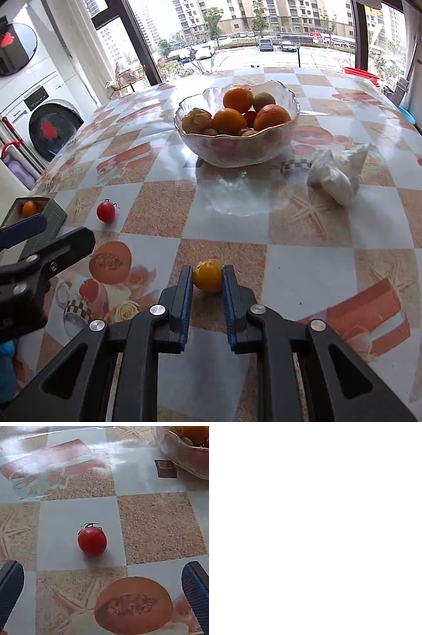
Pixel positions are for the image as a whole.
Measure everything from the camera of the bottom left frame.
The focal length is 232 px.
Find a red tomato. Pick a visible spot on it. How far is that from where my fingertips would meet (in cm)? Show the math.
Where the fingertips would meet: at (100, 560), depth ≈ 13.1 cm
Red tomato: at (92, 539), depth ≈ 15.6 cm
Forward = object depth - fingertip depth = 15.6 - 13.1 = 2.5 cm
Right of the fingertips ≈ -0.6 cm
Down from the fingertips ≈ -0.8 cm
Distance = √(forward² + right² + down²) = √(2.5² + (-0.6)² + (-0.8)²) = 2.7 cm
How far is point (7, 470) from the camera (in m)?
0.218
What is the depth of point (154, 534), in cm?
17.6
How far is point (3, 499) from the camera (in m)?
0.196
